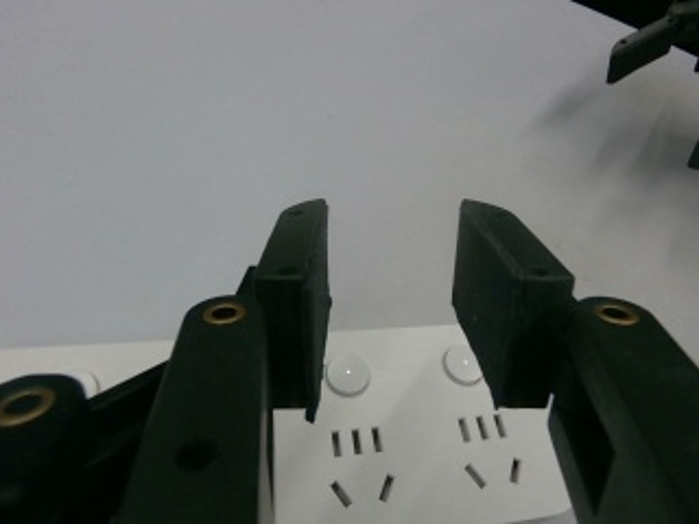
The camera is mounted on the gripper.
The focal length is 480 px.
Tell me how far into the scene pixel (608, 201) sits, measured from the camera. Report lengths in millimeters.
I'd estimate 281 mm.
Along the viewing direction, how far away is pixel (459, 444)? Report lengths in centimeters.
15.1 cm or so.
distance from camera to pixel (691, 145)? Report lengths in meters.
The camera is 0.331 m from pixel (691, 145).
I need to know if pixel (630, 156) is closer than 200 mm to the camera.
No
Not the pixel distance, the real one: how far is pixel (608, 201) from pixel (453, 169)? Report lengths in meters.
0.097 m or so.
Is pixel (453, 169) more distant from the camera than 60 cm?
No
